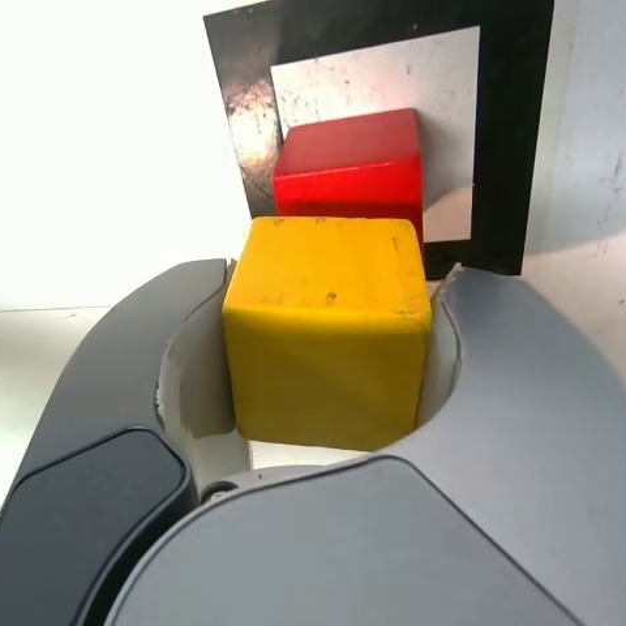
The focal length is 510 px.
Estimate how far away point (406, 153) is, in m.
0.136
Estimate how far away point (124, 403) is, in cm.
7.9
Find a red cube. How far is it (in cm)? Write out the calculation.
Pixel: (354, 166)
Edge pixels: (274, 177), (420, 177)
Size in the image = 420 − 274 = 146 px
Real size ≈ 3.9 cm
Distance = focal length × real size ÷ size in the image = 510 × 3.9 ÷ 146 = 13.6 cm
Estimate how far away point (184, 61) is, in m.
0.168
